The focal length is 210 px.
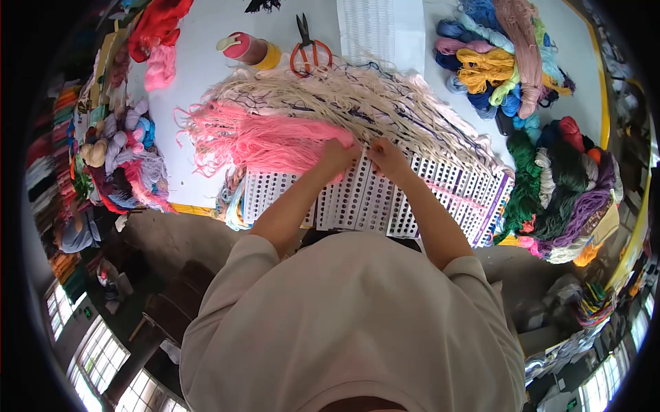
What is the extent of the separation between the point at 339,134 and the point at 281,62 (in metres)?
0.275

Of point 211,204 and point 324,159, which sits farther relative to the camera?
point 211,204

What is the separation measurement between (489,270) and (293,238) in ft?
6.207

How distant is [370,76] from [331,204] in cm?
34.1

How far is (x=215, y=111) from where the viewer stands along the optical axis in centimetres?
48.9

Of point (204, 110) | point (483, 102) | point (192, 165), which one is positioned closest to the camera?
point (483, 102)

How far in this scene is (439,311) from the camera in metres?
0.204

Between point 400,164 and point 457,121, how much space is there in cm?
23.4

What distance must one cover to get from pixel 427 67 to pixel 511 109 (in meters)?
0.250

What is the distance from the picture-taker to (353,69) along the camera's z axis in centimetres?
42.9

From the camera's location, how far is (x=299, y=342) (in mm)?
172

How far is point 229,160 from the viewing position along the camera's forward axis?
0.599 meters

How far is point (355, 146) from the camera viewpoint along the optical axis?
0.474m

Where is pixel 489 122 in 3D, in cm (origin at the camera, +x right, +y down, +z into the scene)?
(40.5, -26.0, 44.5)

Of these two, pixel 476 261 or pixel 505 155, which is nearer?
pixel 476 261

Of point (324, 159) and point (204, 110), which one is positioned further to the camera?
point (204, 110)

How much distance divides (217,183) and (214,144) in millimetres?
147

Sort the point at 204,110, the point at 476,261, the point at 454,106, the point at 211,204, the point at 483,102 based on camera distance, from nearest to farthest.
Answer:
the point at 476,261, the point at 483,102, the point at 454,106, the point at 204,110, the point at 211,204

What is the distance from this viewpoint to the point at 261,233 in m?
0.361

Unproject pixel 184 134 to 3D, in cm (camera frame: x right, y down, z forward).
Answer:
(-58.6, -29.5, 56.2)

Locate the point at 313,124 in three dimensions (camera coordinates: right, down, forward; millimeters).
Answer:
(-76, -222, 483)

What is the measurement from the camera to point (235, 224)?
64.1 centimetres

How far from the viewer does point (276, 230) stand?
0.364 metres
